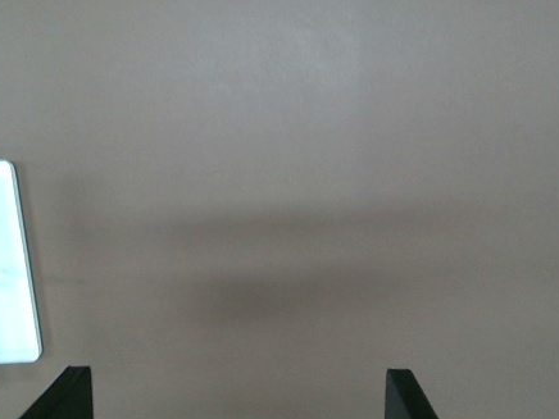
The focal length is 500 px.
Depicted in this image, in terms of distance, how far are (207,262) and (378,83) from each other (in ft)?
0.905

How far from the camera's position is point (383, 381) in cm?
59.5

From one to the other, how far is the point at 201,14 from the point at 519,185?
394 mm

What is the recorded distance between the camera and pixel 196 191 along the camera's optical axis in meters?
0.558

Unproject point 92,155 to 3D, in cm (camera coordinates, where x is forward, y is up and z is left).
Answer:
(55.4, 6.1, 21.0)

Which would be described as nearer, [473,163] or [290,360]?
[473,163]

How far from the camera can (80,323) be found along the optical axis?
591mm

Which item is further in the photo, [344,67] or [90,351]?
[90,351]

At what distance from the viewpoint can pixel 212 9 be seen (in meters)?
0.521

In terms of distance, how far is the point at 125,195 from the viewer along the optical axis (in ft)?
1.841

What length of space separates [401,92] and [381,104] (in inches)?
0.98

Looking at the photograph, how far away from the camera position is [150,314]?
23.09 inches

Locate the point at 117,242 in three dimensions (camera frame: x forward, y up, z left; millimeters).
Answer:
(572, -38, 187)

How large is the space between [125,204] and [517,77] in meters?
0.452

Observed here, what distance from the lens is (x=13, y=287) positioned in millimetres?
580

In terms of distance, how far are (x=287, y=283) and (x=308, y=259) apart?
0.037m

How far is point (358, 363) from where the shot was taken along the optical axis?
23.27 inches

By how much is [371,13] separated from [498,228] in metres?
0.275

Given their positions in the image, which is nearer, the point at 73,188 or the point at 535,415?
the point at 73,188

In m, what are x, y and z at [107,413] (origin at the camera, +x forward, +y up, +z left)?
(0.612, -0.249, 0.211)

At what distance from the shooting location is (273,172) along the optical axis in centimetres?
55.2
